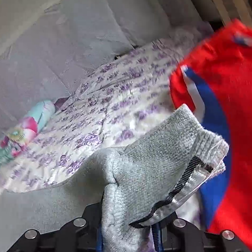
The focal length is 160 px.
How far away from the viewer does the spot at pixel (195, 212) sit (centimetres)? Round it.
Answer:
It's roughly 12 cm from the lens.
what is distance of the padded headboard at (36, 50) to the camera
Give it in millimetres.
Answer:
Depth: 825 mm.
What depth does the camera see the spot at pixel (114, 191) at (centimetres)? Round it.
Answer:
I'd estimate 10 cm.
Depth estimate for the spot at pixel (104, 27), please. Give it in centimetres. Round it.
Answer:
Looks like 74 cm.
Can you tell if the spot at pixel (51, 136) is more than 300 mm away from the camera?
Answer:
yes
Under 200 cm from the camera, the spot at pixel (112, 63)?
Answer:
yes
